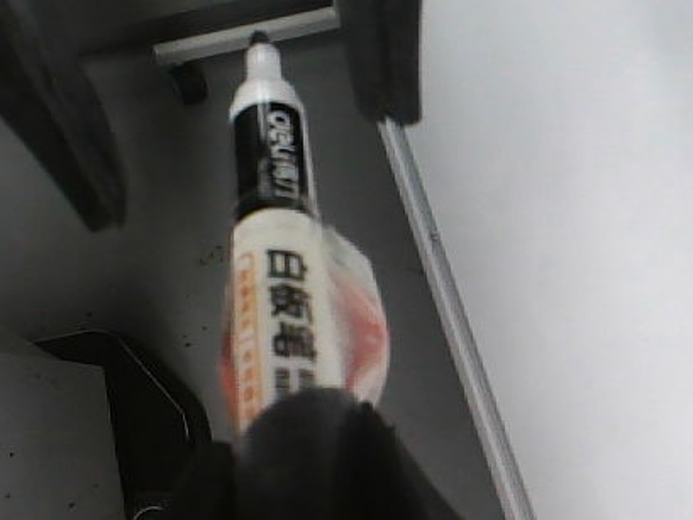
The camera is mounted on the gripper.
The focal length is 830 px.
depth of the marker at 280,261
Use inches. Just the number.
5.2
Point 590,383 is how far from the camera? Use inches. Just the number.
15.3
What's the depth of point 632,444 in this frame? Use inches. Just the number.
14.6
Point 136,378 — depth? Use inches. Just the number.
39.0
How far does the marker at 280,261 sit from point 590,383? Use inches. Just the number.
11.3
